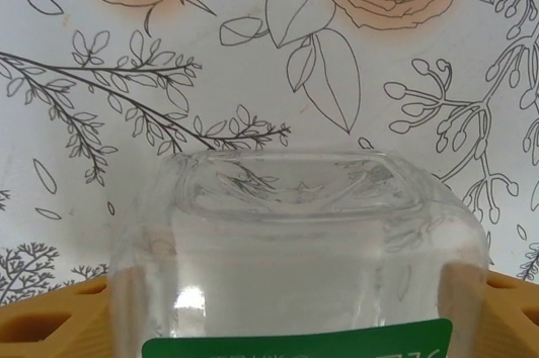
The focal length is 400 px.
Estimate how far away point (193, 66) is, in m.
0.090
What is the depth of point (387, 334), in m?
0.070
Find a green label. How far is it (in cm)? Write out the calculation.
Position in the image: (406, 351)
Endpoints: (142, 350), (446, 350)
Size in pixels = 446 − 142 = 304 px
Actual size ≈ 5.4 cm
Distance from the camera = focal length × actual size / size in pixels = 400 × 5.4 / 304 = 7.1 cm
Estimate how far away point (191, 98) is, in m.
0.093
